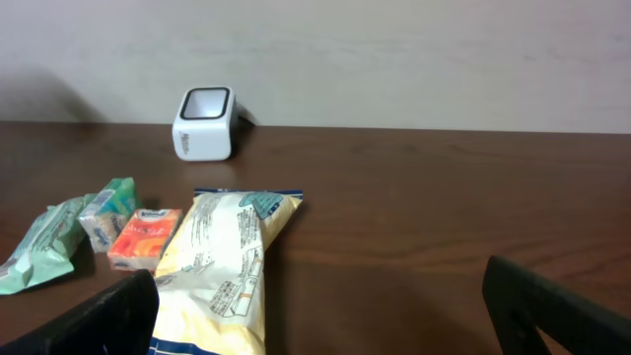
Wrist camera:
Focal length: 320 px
tool tip to the orange packet near (134, 252), distance please
(in mm) Just the number. 269
Which direction and how far sideways to align the fingertips with the teal packet near (105, 215)? (in mm) 211 left
Do we move right or left to line up with the chip bag near (209, 271)? left
How far are you from the green packet near (37, 262)? Measure from the fingertips. (in mm) Just the number. 323
What forward advance puts the fingertips level with the teal packet near (105, 215)? (in mm) Just the number. 204
